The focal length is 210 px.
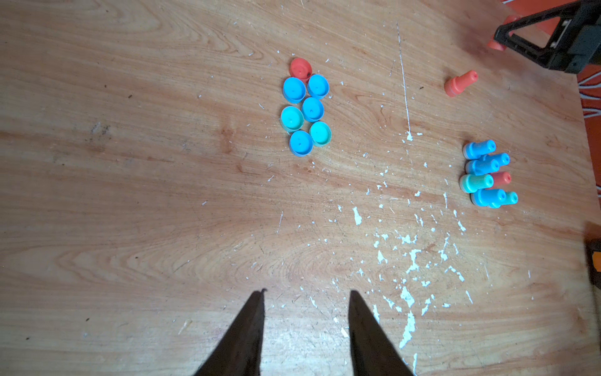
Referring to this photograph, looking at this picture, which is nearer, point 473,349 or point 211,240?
point 211,240

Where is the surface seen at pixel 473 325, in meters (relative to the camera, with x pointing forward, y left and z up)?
(0.284, -0.229, -0.181)

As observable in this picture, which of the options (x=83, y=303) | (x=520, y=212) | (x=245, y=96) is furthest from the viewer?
(x=520, y=212)

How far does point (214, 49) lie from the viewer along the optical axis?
224 mm

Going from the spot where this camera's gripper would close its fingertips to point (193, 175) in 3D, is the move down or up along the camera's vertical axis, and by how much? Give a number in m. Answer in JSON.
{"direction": "up", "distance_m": 0.056}

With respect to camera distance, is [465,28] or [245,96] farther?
[465,28]

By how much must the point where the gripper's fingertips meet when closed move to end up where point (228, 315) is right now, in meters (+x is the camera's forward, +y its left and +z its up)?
(0.094, 0.068, -0.061)

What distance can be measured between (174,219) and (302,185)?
0.125 meters

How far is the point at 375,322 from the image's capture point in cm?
7.5

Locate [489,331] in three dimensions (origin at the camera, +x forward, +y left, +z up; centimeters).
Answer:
(29.1, -25.6, -19.3)

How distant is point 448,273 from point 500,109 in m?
0.315

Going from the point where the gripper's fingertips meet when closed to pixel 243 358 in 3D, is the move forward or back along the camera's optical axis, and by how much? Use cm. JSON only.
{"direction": "back", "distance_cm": 2.3}

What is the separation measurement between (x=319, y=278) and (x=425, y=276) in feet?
0.487

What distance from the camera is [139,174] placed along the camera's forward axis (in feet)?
0.602

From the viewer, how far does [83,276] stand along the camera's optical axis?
161mm

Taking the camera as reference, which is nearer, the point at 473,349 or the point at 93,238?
the point at 93,238

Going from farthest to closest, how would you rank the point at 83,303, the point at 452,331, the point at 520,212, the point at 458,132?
the point at 520,212, the point at 458,132, the point at 452,331, the point at 83,303

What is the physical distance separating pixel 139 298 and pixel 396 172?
297mm

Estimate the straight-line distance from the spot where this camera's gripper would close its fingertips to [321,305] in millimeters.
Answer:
143

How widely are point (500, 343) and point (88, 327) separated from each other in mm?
470

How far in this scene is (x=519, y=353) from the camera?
0.304 meters

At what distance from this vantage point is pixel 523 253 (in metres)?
0.345

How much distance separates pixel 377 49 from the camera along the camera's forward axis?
0.305 meters

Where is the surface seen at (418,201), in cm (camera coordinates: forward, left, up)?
(28.6, -15.5, -2.5)

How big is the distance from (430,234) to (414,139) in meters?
0.125

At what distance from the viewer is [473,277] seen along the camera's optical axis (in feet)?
0.977

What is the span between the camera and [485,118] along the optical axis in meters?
0.369
